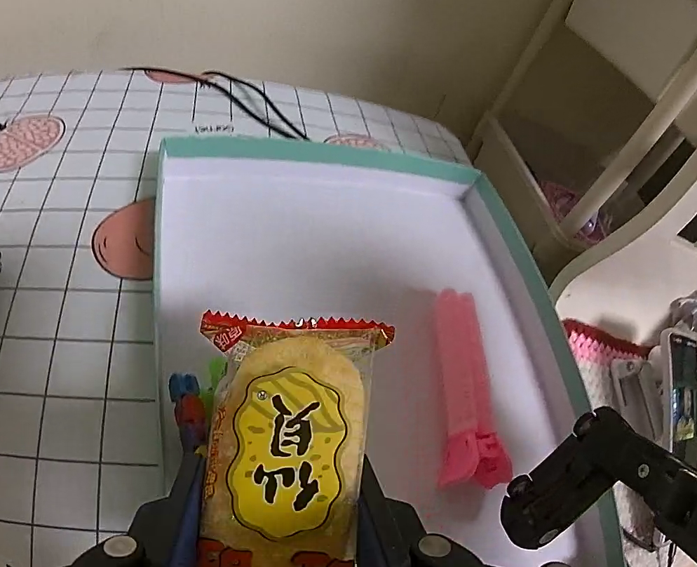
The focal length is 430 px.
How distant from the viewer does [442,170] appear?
309 mm

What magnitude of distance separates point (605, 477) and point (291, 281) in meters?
0.182

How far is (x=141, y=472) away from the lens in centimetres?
14.9

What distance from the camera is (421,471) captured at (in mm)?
191

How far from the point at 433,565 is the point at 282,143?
0.796ft

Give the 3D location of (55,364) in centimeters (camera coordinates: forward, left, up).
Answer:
(16.0, 13.2, -3.3)

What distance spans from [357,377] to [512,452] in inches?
6.13

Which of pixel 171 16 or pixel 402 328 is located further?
pixel 171 16

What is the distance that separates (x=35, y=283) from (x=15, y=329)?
0.094 ft

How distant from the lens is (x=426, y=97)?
1.572 feet

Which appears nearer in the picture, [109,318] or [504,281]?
[109,318]

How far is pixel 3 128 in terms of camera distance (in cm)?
23.6

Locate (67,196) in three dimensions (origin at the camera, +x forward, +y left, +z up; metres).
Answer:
(0.217, 0.164, 0.060)

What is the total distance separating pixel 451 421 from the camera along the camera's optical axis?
19.8cm

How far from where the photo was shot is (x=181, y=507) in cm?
7.8

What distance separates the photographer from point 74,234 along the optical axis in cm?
20.4
